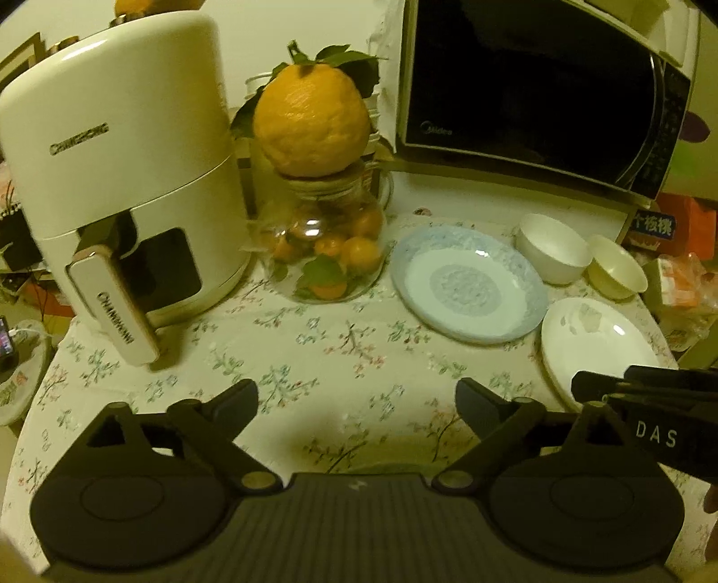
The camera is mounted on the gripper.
The spot at pixel (296,24) appears at a camera distance of 45.2 centimeters.
Of the spot at pixel (431,279) and the spot at pixel (266,447), the one farther from the camera is the spot at pixel (431,279).
The depth of the spot at pixel (112,110) is 15.7 centimeters.
Taking depth into account, the spot at pixel (404,255) and the spot at pixel (431,279) are 4.1 centimeters apart.
